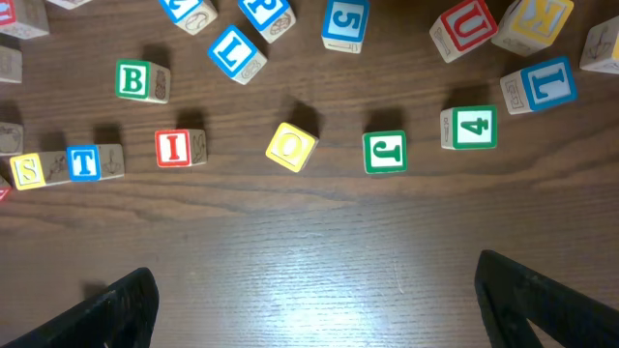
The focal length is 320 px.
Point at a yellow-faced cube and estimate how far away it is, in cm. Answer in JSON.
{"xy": [293, 143], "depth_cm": 23.9}
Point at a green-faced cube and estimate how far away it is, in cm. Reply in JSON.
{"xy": [469, 129], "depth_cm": 22.2}
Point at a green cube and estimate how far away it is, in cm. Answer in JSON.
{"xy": [142, 77], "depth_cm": 25.0}
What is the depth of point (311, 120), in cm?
26.6
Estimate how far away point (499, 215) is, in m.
0.25
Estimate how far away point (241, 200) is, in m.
0.28
